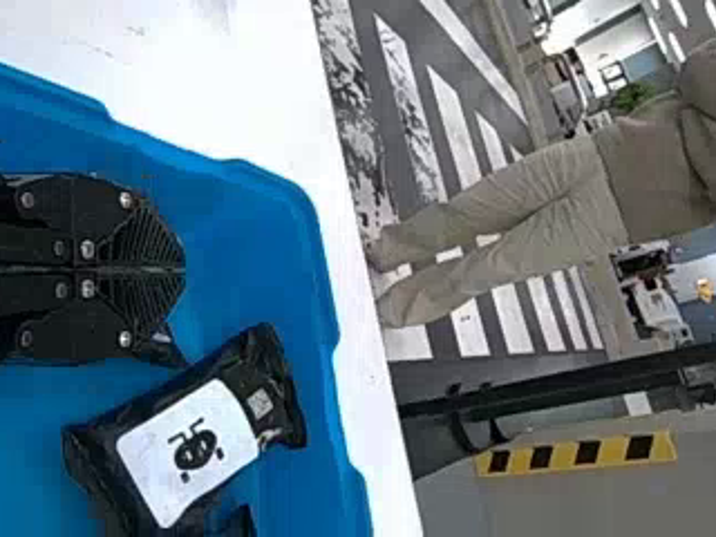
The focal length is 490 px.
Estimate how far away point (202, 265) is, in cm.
35.4
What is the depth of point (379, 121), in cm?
269.7
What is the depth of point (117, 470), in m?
0.241
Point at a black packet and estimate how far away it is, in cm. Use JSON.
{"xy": [155, 455], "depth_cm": 25.1}
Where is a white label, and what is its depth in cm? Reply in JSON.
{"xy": [191, 446], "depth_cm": 26.2}
